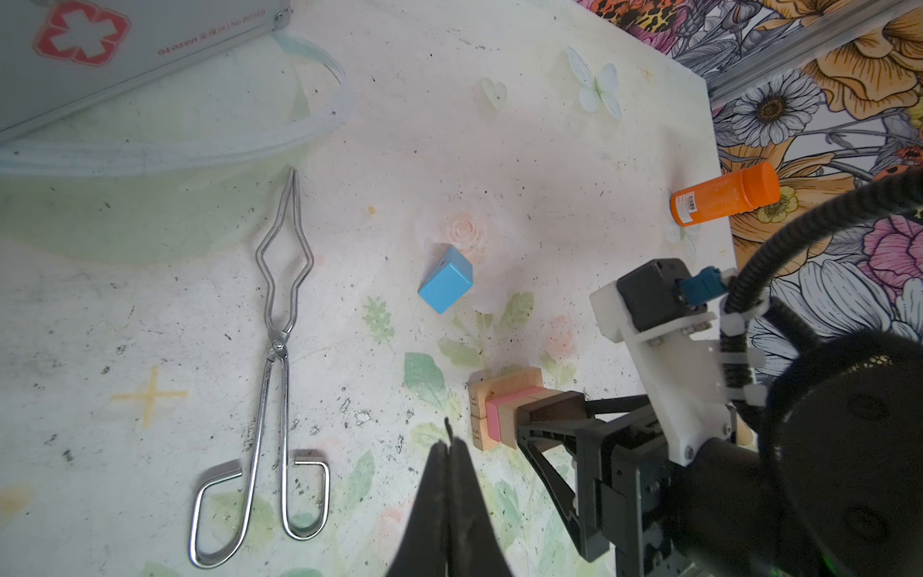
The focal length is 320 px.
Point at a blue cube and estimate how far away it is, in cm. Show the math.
Location: (450, 279)
Edge pixels: (434, 268), (461, 295)
Size in the image = √((461 − 434)² + (295 − 268)²) = 38 px
Real size ≈ 3.2 cm
Depth = focal length × real size / size in the image = 320 × 3.2 / 38 = 26.9 cm
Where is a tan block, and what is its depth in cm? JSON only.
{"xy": [524, 379], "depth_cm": 29.9}
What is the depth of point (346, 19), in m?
0.28
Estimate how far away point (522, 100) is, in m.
0.37
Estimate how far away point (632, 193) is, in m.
0.45
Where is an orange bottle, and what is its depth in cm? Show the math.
Location: (742, 191)
Edge pixels: (718, 177), (730, 215)
Size in the image = √((730 − 718)² + (215 − 177)²) = 40 px
Real size ≈ 5.1 cm
Depth = focal length × real size / size in the image = 320 × 5.1 / 40 = 40.8 cm
